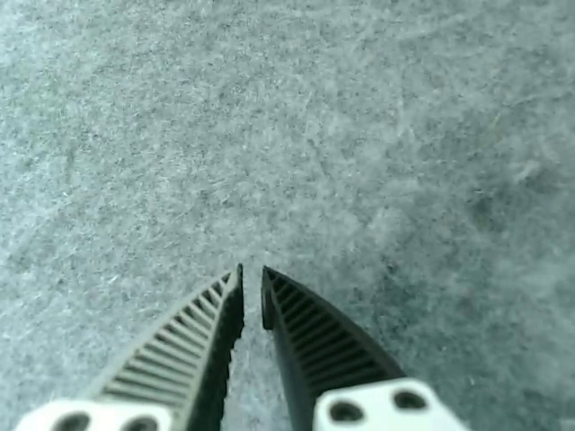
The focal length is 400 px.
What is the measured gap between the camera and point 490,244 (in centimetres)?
16.4

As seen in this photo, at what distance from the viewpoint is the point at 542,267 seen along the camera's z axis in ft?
0.525

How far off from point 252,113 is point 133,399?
139mm

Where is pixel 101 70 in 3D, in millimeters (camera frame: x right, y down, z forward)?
(-92, -74, 203)

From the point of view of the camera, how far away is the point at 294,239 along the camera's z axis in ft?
0.571

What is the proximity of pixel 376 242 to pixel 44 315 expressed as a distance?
14.9cm

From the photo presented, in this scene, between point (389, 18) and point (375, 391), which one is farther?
point (389, 18)

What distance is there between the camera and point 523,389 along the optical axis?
0.151 meters

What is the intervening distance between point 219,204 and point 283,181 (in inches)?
1.20

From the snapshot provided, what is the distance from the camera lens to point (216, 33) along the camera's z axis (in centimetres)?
20.1

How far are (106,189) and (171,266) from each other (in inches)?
1.96

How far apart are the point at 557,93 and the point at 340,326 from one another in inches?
5.98

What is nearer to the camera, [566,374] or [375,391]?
[375,391]

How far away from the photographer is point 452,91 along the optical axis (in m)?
0.181

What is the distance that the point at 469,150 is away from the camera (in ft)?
0.570

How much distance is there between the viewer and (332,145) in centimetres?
18.1

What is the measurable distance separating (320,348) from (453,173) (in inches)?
4.43

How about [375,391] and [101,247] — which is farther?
[101,247]

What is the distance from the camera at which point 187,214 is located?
183 mm

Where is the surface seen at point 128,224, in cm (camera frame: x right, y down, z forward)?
(-7.2, 0.3, 18.5)

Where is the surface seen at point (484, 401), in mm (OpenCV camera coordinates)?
(74, 68, 151)
